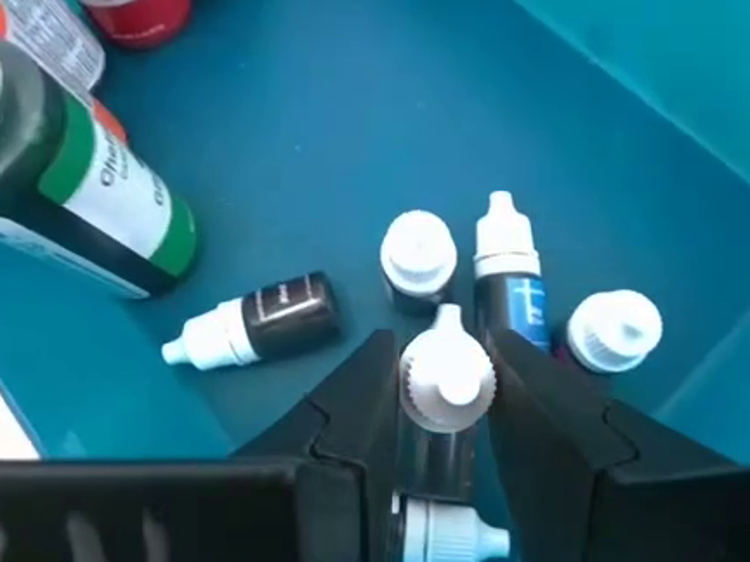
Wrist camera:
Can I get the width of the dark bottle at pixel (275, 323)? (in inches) 0.7 in
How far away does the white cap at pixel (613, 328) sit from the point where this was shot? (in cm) 11.8 cm
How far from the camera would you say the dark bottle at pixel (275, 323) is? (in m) 0.147 m
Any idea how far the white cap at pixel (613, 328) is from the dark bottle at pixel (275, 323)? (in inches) 3.2 in
